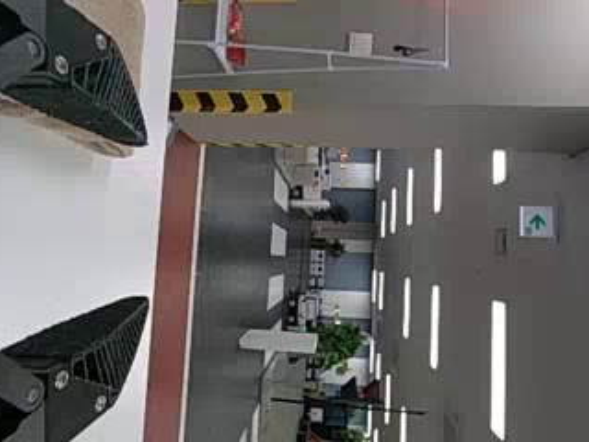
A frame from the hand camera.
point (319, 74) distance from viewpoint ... 2.2 metres
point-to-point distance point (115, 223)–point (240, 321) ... 4.4 metres
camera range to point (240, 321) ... 4.7 metres
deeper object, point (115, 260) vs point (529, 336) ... point (529, 336)
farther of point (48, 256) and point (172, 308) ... point (172, 308)
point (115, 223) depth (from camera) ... 0.5 metres
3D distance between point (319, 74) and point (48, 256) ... 2.0 metres
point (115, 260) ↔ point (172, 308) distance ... 2.4 metres
